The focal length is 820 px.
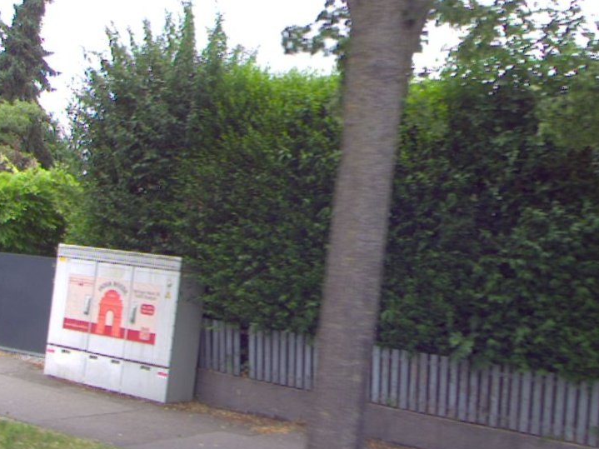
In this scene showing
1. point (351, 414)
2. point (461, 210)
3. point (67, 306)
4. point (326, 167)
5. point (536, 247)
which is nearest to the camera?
point (351, 414)

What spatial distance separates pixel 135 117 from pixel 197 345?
2760mm

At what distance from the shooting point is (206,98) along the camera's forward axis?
959cm

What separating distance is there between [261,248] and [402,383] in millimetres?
2056

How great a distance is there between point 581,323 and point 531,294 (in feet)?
1.72

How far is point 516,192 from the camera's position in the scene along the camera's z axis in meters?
7.93

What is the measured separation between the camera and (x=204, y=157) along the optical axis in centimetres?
944

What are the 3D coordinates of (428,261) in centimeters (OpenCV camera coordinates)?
(129, 36, 815)

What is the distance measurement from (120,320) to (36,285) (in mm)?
2581

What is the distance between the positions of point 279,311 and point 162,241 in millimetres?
1695

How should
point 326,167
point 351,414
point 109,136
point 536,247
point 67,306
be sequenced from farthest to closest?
1. point 67,306
2. point 109,136
3. point 326,167
4. point 536,247
5. point 351,414

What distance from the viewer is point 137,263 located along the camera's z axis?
9625 millimetres

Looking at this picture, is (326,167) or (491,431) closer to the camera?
(491,431)

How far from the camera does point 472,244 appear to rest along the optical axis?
7976 millimetres

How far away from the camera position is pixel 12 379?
977 centimetres

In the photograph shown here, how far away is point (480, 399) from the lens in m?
7.92

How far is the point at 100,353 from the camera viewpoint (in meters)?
9.75

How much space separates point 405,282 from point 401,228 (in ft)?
1.73

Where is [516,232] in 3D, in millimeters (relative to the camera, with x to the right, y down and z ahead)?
(2069, 79, 7824)

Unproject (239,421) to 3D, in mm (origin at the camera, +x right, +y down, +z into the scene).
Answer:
(-639, 2030, 8664)

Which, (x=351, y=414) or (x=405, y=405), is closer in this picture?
(x=351, y=414)

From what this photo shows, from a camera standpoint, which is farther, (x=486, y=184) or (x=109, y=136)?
(x=109, y=136)

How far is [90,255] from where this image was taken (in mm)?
10039
